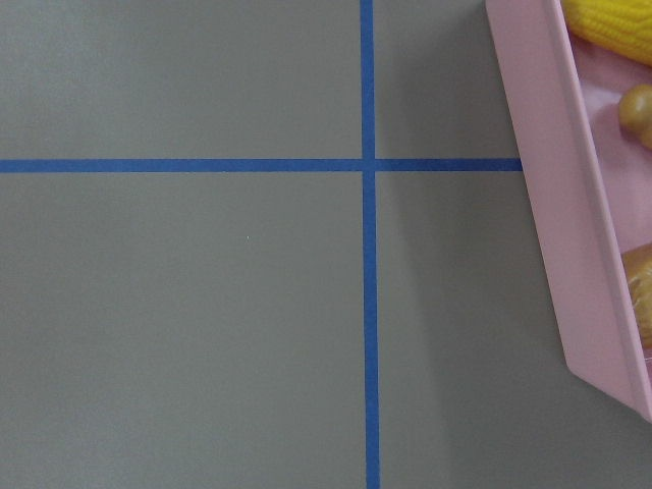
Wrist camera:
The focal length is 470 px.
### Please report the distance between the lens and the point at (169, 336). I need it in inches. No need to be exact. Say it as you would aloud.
Fourteen inches

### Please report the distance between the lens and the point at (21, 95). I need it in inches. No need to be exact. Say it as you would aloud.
Fourteen inches

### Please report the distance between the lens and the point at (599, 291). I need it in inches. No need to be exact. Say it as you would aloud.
Eleven inches

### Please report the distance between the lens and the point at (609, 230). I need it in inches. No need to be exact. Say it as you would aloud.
Ten inches

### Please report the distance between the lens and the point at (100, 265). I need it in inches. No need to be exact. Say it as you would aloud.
Fourteen inches

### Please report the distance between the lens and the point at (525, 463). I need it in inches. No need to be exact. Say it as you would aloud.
Fourteen inches

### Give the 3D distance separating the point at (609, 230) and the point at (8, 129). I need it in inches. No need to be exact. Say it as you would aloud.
Sixteen inches

